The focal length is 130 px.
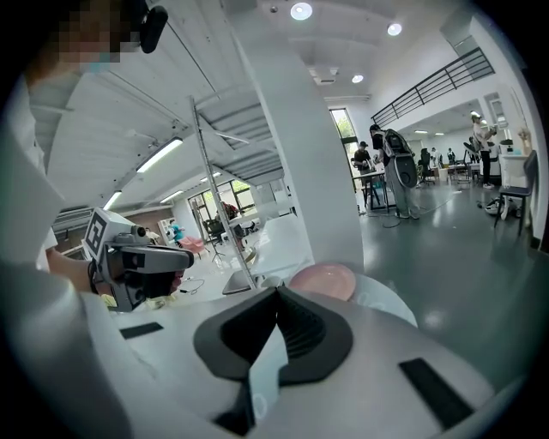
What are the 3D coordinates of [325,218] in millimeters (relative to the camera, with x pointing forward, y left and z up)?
(530, -209, 16)

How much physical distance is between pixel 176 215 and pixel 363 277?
607.4 cm

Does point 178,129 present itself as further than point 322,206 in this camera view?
Yes

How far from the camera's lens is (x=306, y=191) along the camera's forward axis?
510 mm

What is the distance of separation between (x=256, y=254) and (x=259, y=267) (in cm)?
25.8

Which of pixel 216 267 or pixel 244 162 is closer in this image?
pixel 244 162

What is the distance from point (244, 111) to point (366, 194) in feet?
9.63

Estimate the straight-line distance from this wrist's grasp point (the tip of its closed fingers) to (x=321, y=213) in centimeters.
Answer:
47.2

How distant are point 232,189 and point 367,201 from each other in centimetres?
471.3

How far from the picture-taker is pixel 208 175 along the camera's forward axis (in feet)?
2.32

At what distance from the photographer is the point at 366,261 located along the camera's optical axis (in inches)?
46.28

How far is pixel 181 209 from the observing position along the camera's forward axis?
4.52 m

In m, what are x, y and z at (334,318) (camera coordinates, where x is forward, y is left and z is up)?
(0.057, -0.031, -0.052)

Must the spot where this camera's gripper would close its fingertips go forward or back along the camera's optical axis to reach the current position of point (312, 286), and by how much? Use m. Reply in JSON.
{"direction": "forward", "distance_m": 0.359}

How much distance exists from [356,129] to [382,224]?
17.464 ft

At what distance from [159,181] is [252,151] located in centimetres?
415.1

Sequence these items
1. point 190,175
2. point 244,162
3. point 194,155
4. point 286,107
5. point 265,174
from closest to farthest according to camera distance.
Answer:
point 286,107, point 244,162, point 265,174, point 194,155, point 190,175

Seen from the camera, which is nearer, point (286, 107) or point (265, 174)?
point (286, 107)

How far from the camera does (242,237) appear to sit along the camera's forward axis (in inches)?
124.17

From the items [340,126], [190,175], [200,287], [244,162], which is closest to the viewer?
[244,162]

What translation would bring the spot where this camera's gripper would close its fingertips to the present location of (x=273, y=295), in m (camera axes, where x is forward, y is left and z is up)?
(-0.010, -0.005, -0.006)

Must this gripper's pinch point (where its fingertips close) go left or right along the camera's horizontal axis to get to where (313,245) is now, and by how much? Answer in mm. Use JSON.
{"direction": "right", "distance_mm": 172}

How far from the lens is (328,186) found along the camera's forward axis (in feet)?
1.65

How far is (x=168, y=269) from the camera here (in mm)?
137

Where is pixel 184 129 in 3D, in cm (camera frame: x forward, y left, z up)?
(176.9, 168.6, 170.5)

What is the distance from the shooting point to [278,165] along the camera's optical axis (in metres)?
1.46

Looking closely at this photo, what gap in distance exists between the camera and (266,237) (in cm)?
163.9
